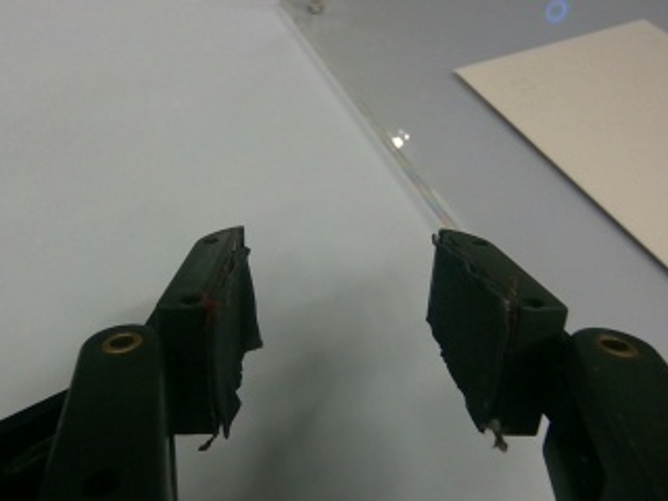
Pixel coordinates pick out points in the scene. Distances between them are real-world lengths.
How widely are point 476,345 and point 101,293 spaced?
0.359 ft

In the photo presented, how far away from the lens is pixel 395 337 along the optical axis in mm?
138

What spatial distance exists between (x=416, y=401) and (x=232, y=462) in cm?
5.2

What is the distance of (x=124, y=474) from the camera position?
45 millimetres

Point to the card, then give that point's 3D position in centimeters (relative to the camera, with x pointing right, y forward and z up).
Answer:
(631, 136), at (13.0, 20.8, 5.0)

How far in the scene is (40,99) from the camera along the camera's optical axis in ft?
0.592

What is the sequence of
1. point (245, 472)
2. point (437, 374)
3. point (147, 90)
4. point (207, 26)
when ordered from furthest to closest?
1. point (207, 26)
2. point (147, 90)
3. point (437, 374)
4. point (245, 472)

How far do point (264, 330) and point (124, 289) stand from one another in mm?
46

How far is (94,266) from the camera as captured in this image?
139mm

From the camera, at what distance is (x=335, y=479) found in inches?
4.48

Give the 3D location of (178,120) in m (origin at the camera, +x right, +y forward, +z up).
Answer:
(-0.064, 0.182, 0.054)

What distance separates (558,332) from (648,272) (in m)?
0.117

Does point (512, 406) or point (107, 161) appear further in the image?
point (107, 161)

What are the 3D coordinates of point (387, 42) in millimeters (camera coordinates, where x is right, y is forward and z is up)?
(27, 232, 105)

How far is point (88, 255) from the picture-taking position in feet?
0.462

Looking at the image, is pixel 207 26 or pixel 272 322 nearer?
pixel 272 322

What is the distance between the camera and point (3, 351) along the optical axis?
12.0 cm

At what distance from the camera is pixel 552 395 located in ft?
0.246
